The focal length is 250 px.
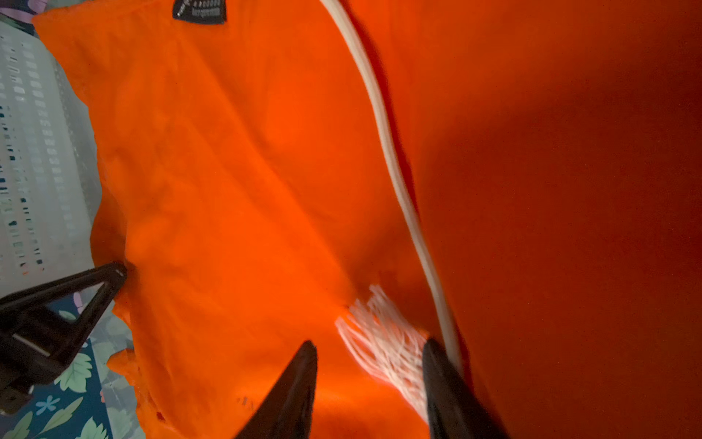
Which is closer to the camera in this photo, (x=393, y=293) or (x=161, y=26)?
(x=393, y=293)

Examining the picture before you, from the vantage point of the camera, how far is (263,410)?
0.064 meters

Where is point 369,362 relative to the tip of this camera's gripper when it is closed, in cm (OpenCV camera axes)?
(0.3, 1.1, 1.3)

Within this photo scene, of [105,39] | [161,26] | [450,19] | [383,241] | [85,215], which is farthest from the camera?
[85,215]

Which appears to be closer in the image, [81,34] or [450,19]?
[450,19]

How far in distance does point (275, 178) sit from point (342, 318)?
68 millimetres

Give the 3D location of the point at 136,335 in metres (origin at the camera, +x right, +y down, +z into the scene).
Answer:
(-0.208, 0.104, 0.221)

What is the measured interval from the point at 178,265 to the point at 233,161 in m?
0.101

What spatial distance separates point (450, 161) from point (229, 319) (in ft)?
0.516

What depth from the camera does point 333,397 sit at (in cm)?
12.1

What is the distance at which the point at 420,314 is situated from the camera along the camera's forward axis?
0.314 feet

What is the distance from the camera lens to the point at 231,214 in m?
0.135

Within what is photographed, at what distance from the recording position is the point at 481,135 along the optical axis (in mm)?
70

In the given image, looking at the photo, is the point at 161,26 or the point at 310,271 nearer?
the point at 310,271

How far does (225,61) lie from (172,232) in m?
0.117

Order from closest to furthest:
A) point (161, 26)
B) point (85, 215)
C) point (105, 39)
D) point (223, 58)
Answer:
point (223, 58) → point (161, 26) → point (105, 39) → point (85, 215)

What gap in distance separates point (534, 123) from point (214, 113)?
14.4 cm

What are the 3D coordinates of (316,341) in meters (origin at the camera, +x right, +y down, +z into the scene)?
(-0.025, 0.060, 0.122)

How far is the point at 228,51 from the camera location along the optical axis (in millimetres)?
120

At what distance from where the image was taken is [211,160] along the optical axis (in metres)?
0.137

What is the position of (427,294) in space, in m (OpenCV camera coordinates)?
(0.024, 0.029, 0.093)

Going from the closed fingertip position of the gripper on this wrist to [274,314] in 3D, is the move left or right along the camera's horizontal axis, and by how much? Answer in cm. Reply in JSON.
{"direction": "left", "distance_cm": 4.8}

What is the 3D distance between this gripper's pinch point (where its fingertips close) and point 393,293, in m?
0.024

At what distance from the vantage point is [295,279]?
12.1 cm

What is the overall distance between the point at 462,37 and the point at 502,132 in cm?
2.8

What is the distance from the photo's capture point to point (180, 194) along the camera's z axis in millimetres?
158

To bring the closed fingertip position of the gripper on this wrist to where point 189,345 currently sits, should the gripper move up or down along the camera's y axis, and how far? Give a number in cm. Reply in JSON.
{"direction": "down", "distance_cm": 4.3}
